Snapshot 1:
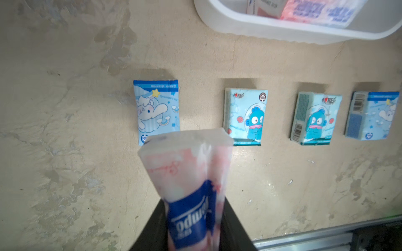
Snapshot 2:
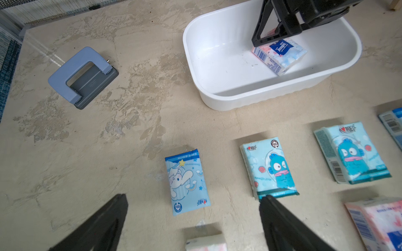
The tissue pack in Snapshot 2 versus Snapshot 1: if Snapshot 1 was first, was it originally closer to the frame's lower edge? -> No.
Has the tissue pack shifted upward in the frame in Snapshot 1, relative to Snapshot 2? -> Yes.
